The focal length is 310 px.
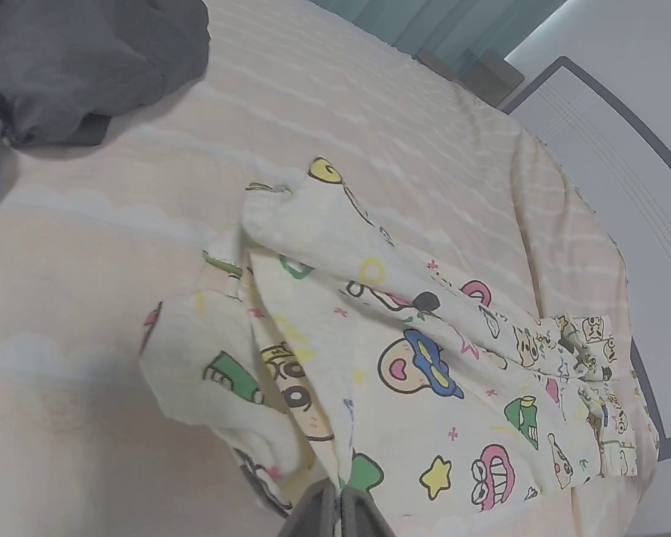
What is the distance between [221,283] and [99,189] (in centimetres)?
8.5

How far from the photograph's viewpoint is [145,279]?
0.418ft

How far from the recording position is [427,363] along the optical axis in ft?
0.473

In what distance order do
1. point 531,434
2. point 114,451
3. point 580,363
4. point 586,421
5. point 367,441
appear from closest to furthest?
point 114,451 → point 367,441 → point 531,434 → point 586,421 → point 580,363

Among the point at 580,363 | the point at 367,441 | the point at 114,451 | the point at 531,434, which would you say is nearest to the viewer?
the point at 114,451

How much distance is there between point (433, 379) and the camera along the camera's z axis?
0.463ft

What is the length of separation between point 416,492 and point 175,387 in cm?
11.1

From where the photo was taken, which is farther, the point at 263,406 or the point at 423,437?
the point at 423,437

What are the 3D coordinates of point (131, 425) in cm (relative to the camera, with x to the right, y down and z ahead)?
(-7.6, 5.5, 9.2)

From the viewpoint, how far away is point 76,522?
61 mm

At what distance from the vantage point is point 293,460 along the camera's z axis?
0.306 feet

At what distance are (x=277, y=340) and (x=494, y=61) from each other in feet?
5.941

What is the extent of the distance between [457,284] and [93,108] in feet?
0.833

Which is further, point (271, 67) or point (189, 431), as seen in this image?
point (271, 67)

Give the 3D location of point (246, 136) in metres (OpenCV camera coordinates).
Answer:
(-0.066, -0.100, 0.226)

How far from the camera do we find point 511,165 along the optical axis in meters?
0.675

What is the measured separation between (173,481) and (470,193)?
0.469m

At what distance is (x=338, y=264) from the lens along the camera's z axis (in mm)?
120

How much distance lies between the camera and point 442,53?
1.408m

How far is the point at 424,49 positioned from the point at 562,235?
1293mm

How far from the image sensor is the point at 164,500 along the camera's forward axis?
0.082m

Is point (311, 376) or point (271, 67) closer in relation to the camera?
point (311, 376)

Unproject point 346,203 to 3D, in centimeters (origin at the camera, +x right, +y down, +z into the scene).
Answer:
(0.4, -2.6, 12.5)
